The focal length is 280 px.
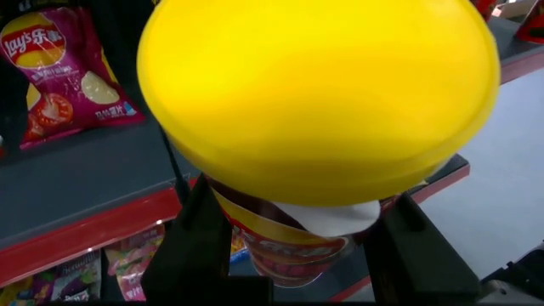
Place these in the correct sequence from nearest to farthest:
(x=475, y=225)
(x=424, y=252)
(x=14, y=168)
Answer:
(x=424, y=252)
(x=14, y=168)
(x=475, y=225)

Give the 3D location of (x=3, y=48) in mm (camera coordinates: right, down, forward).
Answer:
(-351, -141, 359)

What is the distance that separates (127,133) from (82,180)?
9.5cm

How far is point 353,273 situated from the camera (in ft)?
3.456

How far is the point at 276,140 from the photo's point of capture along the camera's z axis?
6.0 centimetres

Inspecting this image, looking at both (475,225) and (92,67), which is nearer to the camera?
(92,67)

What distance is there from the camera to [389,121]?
6.0 centimetres

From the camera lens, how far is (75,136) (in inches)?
16.02

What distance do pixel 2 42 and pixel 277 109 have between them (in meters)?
0.480

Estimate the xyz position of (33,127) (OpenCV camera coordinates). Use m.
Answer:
(-0.331, -0.041, 0.380)

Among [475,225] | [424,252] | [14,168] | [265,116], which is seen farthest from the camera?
[475,225]

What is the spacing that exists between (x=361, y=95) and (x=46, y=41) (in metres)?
0.457

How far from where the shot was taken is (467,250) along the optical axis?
4.371 ft

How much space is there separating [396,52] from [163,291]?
3.41 inches

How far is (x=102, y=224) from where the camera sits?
30.4cm

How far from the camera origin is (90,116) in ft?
1.298

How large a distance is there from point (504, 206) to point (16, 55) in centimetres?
201.5

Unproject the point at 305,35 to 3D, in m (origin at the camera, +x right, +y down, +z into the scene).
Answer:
(0.008, -0.030, 0.068)

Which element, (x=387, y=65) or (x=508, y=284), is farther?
(x=508, y=284)

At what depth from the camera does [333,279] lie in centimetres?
101.9

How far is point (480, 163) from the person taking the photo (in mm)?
1681

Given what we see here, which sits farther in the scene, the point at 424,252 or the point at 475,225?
the point at 475,225

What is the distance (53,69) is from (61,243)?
0.752ft
